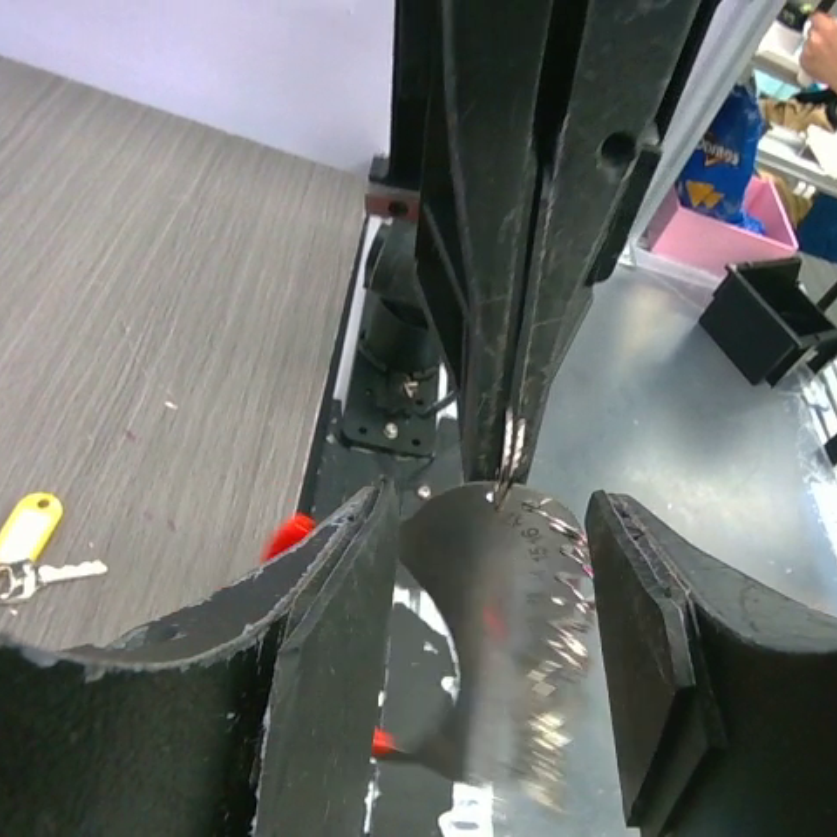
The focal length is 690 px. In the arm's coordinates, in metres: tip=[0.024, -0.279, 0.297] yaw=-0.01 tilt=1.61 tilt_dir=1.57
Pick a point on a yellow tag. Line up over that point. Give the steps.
Yellow tag: pixel (25, 536)
Going straight down, the gripper lands at: (480, 532)
Error right in the image ~ -0.175 m
Error up in the image ~ 0.119 m
Image right, in the arm's axes = (cos(yaw), sin(yaw)) = (cos(-0.01), sin(-0.01)) = (1.000, -0.010)
Image up, in the arm's axes = (-sin(yaw), cos(yaw)) = (0.010, 1.000)
Move = error right * image right + error up * image up = -0.175 * (1.000, -0.010) + 0.119 * (0.010, 1.000) = (-0.174, 0.121) m
New position = tip + move = (0.024, -0.279) + (-0.174, 0.121) = (-0.150, -0.158) m
Length of the move = sqrt((-0.174)**2 + 0.121**2) = 0.212 m
Lined up already (within 0.02 m)? 0.212 >= 0.02, so no
